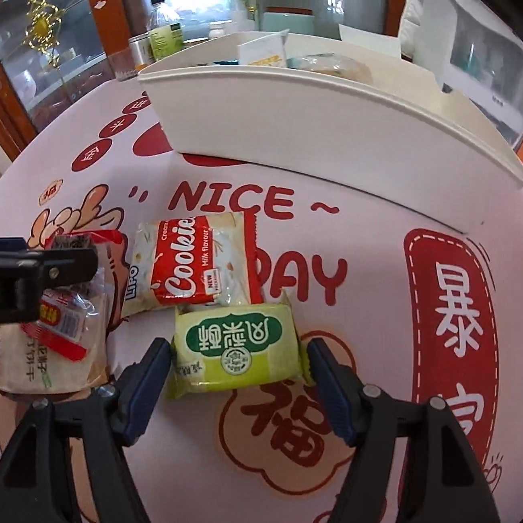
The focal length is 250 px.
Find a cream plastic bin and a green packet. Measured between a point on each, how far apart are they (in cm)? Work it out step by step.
Cream plastic bin: pixel (406, 142), depth: about 11.0 cm
Green packet: pixel (245, 345), depth: about 10.9 cm
Difference across the image: about 15.4 cm
Depth difference = 11.0 - 10.9 = 0.1 cm
Distance = sqrt(difference across the image^2 + depth difference^2) = sqrt(15.4^2 + 0.1^2) = 15.4 cm
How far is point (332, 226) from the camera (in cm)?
15.7
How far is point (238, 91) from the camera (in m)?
0.126
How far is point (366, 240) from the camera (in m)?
0.151
